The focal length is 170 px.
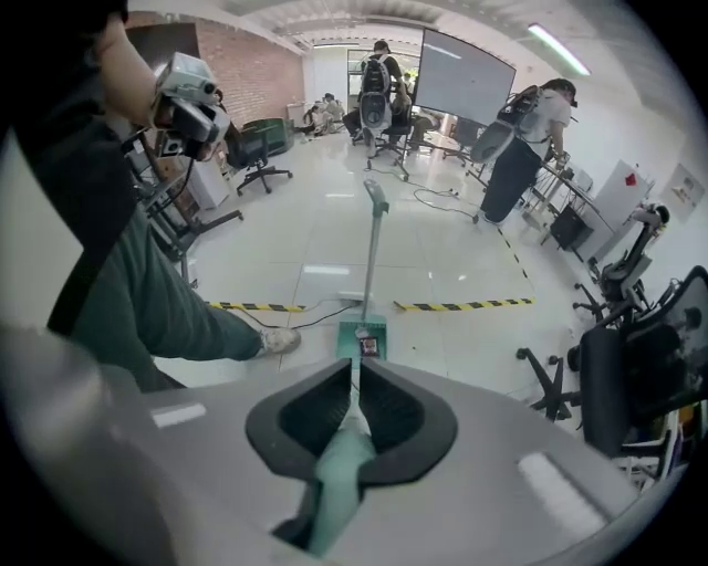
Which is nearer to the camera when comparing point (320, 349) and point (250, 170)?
point (320, 349)

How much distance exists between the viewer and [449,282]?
3.215 ft

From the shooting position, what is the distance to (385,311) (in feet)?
2.842

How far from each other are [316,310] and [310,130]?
4.368 m

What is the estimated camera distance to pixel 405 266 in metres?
1.038

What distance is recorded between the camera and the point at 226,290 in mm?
910

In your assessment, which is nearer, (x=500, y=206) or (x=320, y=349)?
(x=320, y=349)

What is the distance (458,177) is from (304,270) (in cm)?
256.9

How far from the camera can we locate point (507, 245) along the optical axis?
4.026 ft

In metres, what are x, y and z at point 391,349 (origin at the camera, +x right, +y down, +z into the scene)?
(0.164, 0.343, 0.755)

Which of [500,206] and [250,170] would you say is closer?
[500,206]

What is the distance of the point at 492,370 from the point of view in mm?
670

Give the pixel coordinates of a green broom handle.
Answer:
(341, 474)

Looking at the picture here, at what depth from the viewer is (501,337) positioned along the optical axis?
769 millimetres

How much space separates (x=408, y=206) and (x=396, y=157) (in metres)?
1.550

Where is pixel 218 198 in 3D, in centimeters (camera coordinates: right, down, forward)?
(-156.9, -90.8, 146.4)

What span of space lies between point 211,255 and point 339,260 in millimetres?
1032

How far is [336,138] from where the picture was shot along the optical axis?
9.859 ft
